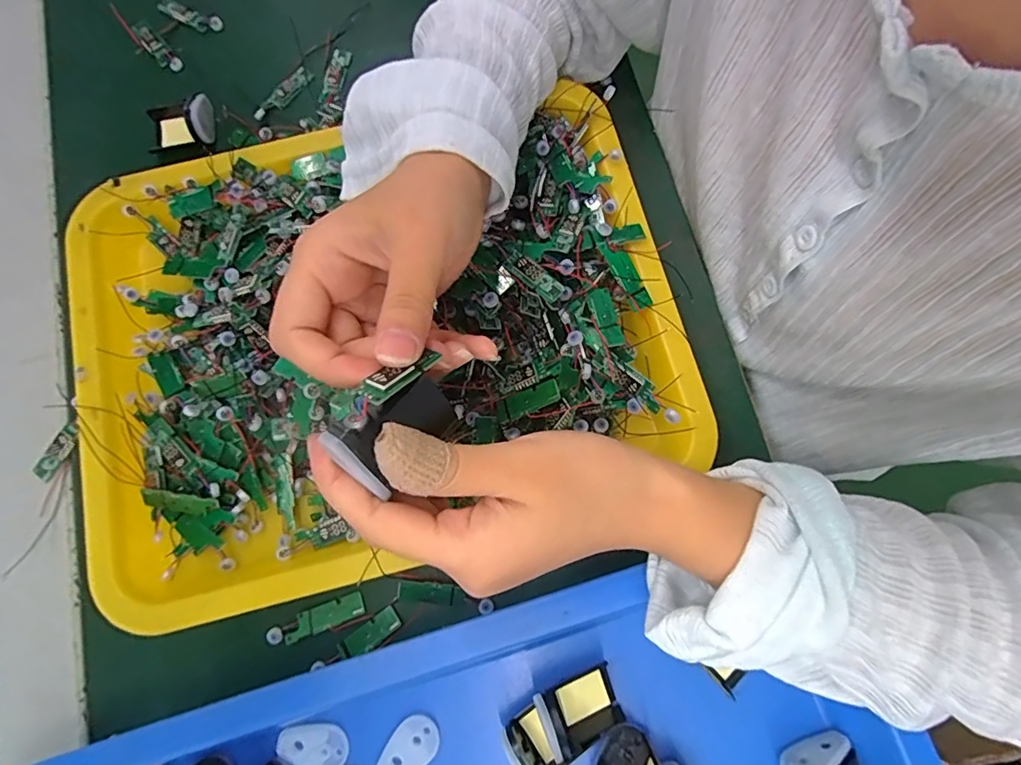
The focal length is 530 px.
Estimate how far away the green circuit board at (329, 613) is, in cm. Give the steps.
Endpoints: (284, 635), (364, 603)
Actual span ≈ 4.7 cm
Span in pixels = √((364 − 284)² + (635 − 603)²) = 86 px
Distance = focal length × actual span / span in pixels = 530 × 4.7 / 86 = 29.0 cm
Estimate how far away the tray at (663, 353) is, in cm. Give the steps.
Endpoints: (80, 463), (678, 306)
Actual span ≈ 34.8 cm
Span in pixels = √((678 − 80)² + (463 − 306)²) = 618 px
Distance = focal length × actual span / span in pixels = 530 × 34.8 / 618 = 29.8 cm
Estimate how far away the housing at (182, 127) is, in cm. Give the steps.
Endpoints: (147, 112), (215, 112)
Actual span ≈ 4.5 cm
Span in pixels = 215 − 147 = 68 px
Distance = focal length × actual span / span in pixels = 530 × 4.5 / 68 = 35.1 cm
